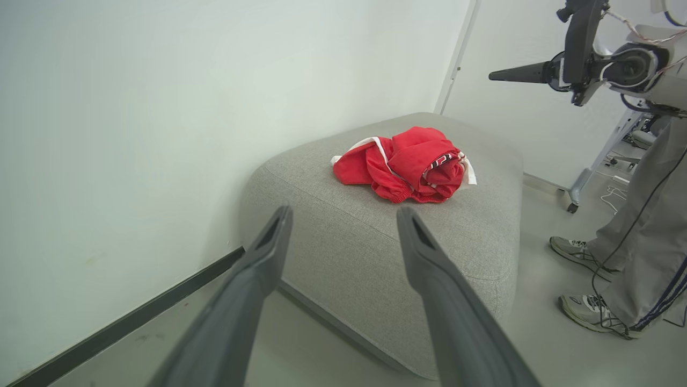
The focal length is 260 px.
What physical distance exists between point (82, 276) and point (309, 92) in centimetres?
60.6

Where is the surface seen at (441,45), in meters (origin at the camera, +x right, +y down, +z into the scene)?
(0.519, -0.869, 1.380)

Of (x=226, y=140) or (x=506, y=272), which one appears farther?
(x=226, y=140)

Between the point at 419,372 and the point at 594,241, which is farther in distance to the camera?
the point at 594,241

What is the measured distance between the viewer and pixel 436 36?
4.140 feet

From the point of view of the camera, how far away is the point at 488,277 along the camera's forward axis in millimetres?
406

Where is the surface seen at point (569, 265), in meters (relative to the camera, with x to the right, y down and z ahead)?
(0.923, 0.248, 1.035)

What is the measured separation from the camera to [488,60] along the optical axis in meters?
1.412

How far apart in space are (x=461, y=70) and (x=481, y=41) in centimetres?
16.7

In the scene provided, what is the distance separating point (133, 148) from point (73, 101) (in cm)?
9.7

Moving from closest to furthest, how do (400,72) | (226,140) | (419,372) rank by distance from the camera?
(419,372) < (226,140) < (400,72)

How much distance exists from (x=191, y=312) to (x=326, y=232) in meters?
0.389

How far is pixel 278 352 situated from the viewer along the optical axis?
22.13 inches

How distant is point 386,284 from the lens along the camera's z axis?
17.45 inches

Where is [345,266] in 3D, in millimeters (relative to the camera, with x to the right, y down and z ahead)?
(0, 111, 473)

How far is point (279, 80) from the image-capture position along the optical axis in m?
0.584

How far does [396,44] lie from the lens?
94.9 cm

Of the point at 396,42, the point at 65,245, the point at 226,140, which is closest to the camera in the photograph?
the point at 65,245

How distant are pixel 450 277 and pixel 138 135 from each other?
0.494 meters

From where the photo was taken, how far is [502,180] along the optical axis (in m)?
0.665

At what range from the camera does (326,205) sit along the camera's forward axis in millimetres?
485

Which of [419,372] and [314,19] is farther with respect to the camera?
[314,19]

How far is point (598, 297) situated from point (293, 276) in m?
0.960
